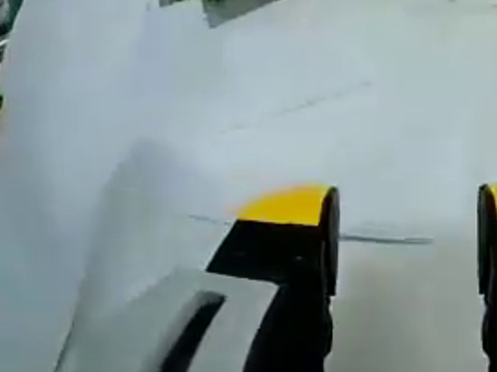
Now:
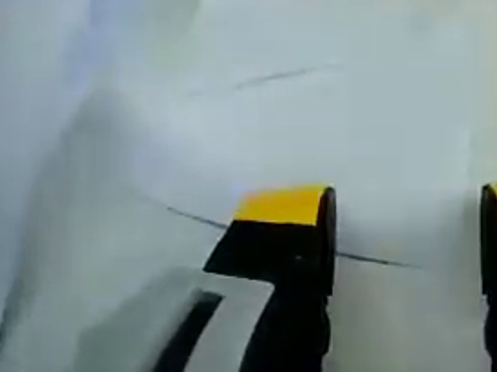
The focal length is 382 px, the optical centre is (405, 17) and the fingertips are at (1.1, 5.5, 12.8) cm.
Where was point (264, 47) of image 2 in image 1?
[289, 81]
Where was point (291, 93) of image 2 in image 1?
[315, 118]
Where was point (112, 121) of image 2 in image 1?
[157, 161]
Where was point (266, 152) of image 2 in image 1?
[294, 171]
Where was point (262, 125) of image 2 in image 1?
[290, 148]
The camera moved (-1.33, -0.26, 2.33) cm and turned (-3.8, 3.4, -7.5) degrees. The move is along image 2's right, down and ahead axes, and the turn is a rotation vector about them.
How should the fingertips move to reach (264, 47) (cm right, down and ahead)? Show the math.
Same point in image 1: (289, 81)
Lens distortion: small
With the camera's turn undone = (289, 81) rotated by (3.8, -3.4, 7.5) degrees = (259, 39)
Disparity in y = 39 - 47 = -8 px, too small to triangulate
Depth ≈ 27.9 cm
Right of the camera ≈ -10.9 cm
Down from the camera ≈ 2.4 cm
Offset = (right, down, depth) - fingertips = (-10.9, 2.4, 27.9) - (1.1, 5.5, 12.8) = (-12.0, -3.1, 15.1) cm
Would the fingertips close on that exact spot? no
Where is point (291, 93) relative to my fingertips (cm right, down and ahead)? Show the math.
Same point in image 1: (315, 118)
Lens distortion: too large to triangulate
Depth ≈ 20.8 cm
Right of the camera ≈ -6.5 cm
Down from the camera ≈ 4.3 cm
Offset = (right, down, depth) - fingertips = (-6.5, 4.3, 20.8) - (1.1, 5.5, 12.8) = (-7.6, -1.2, 8.0) cm
Would the fingertips close on that exact spot? no
